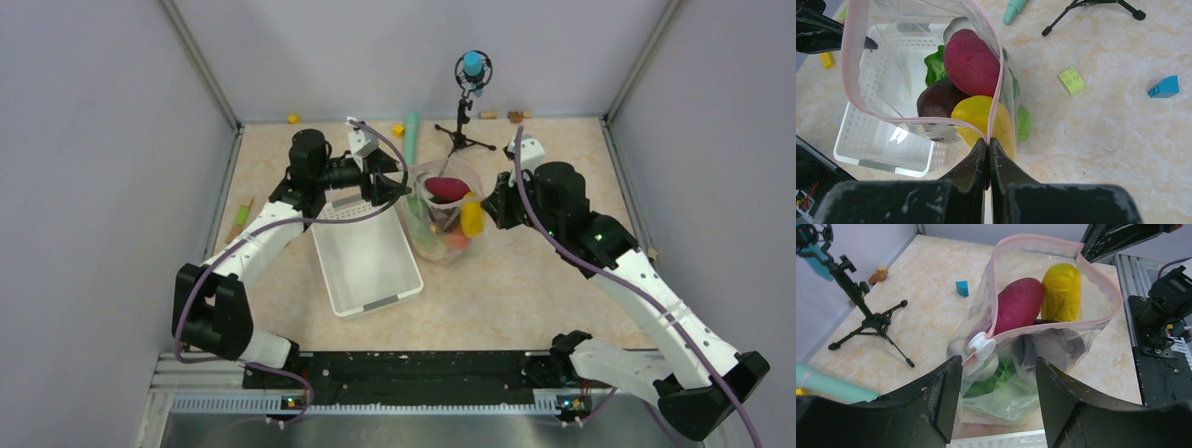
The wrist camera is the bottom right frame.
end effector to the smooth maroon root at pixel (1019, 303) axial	7.6 cm
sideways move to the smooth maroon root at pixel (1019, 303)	2.3 cm to the right
